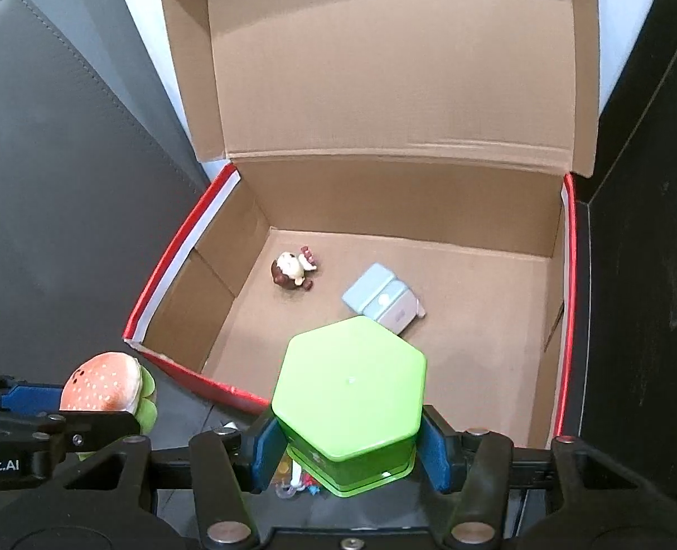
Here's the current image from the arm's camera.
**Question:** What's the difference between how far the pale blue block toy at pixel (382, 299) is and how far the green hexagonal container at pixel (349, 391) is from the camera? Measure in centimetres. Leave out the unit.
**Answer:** 21.0

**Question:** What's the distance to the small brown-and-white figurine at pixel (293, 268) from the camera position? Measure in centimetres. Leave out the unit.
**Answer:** 39.1

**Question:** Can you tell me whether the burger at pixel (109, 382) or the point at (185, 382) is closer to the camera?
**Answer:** burger at pixel (109, 382)

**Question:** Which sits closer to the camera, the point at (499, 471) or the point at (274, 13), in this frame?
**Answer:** point at (499, 471)

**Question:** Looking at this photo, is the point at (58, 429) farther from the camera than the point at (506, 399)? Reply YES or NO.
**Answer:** NO.

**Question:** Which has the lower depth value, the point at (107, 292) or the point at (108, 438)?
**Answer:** point at (108, 438)

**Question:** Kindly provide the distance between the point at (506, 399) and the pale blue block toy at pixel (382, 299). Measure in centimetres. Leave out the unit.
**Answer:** 12.7

